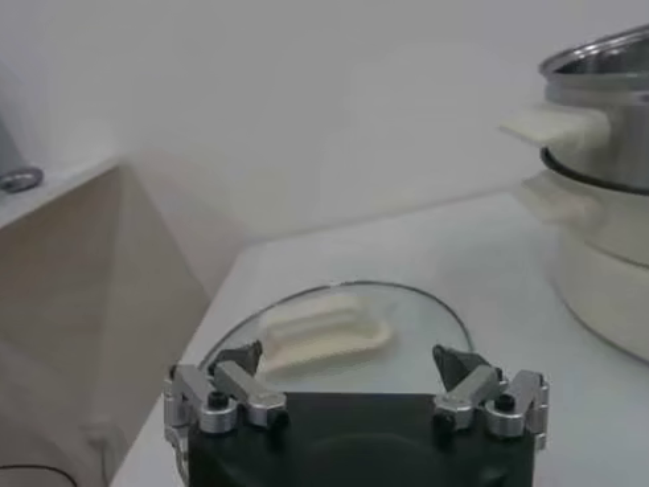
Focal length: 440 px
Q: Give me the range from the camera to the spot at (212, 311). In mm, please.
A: It's roughly 584 mm from the lens.
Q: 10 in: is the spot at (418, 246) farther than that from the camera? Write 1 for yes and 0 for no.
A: 1
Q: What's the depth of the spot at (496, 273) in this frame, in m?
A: Approximately 0.490 m.
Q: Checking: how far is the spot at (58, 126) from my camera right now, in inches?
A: Looks like 28.6 in.
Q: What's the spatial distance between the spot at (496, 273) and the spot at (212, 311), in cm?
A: 36.3 cm
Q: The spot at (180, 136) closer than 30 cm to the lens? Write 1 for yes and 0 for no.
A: 0
